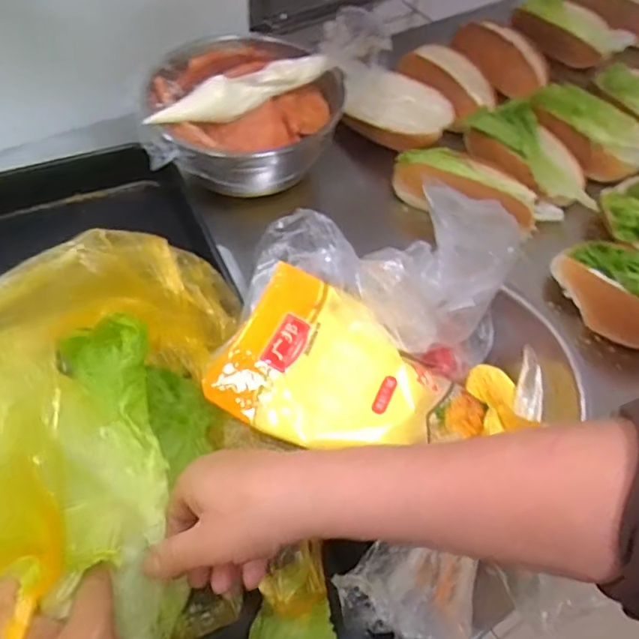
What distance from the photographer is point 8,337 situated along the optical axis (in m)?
0.295

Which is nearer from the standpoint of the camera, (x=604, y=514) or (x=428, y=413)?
(x=604, y=514)

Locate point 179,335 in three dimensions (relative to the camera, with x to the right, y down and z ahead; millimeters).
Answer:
(-105, 12, 446)

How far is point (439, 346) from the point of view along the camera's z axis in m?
0.482

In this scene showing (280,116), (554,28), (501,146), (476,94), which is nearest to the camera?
(280,116)

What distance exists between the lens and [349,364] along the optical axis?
43.8 centimetres

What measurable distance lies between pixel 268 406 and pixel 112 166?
14.76 inches

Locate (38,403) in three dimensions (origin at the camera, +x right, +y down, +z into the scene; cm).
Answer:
(-11.9, 3.6, 25.1)

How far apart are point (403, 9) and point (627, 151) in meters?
0.706

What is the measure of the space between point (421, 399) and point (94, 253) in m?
0.243

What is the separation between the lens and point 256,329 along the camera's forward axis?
17.14 inches

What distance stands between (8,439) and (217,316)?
239 millimetres

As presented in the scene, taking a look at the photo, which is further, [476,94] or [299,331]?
[476,94]

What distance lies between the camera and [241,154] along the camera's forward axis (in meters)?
0.631

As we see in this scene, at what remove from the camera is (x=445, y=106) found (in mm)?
727

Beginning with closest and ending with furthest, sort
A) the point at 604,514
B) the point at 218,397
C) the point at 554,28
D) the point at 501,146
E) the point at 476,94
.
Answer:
the point at 604,514
the point at 218,397
the point at 501,146
the point at 476,94
the point at 554,28

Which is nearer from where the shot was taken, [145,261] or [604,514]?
[604,514]

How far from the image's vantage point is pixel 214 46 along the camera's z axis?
25.60 inches

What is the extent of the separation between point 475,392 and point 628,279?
0.199 metres

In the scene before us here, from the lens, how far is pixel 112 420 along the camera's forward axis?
0.380 meters

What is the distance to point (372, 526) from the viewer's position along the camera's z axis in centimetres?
28.0

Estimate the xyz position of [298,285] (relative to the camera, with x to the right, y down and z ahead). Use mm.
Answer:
(-17, -27, 463)

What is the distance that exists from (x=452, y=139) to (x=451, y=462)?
0.563 meters
